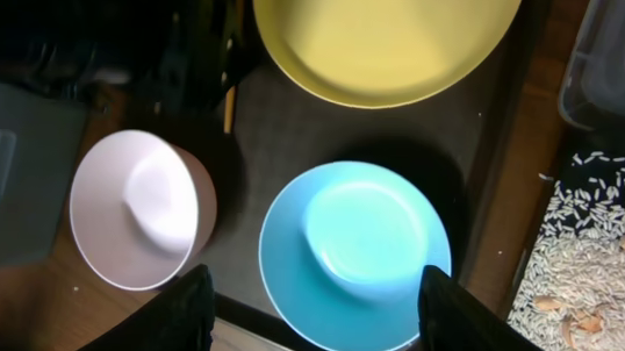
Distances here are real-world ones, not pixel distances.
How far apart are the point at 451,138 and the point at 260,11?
16.8cm

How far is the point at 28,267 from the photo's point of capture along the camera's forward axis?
38.1cm

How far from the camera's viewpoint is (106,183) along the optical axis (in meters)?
0.315

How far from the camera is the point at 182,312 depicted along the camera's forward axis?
0.265 ft

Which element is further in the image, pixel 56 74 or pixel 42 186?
pixel 42 186

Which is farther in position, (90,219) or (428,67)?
(90,219)

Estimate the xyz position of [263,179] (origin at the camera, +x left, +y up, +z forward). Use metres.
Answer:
(0.039, -0.003, 0.299)

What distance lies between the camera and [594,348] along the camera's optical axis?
23.5 cm

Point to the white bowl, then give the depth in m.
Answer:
(142,209), 0.332 m

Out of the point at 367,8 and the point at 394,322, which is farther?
the point at 367,8

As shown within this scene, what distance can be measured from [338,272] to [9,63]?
0.223 metres

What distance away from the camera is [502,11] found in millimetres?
236

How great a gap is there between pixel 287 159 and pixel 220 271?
10.9 cm

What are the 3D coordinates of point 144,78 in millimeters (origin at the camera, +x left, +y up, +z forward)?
(96, 55, 212)

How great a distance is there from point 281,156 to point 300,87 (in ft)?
0.180

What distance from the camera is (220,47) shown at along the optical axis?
0.731 ft

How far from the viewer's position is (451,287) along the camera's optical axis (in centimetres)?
8.2

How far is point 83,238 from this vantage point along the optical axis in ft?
0.986

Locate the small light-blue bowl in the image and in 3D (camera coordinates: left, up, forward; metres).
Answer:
[357, 257], at (-0.032, -0.058, 0.272)
